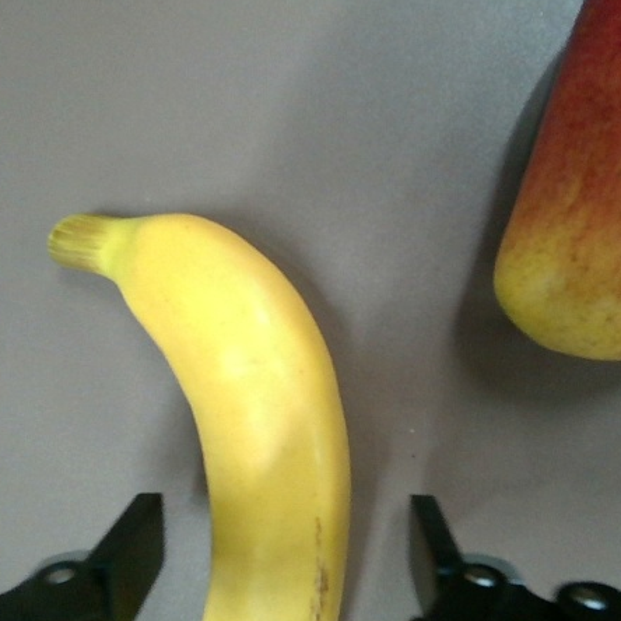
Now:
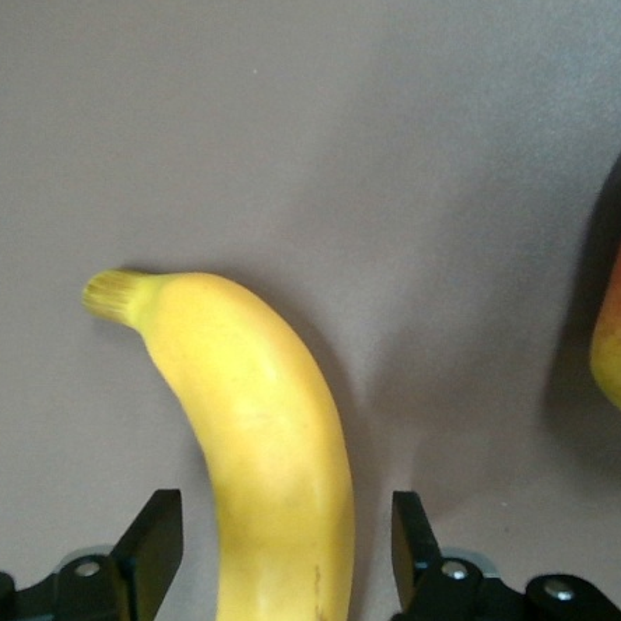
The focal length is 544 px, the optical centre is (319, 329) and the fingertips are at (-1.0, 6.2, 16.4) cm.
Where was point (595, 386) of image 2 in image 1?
[496, 303]
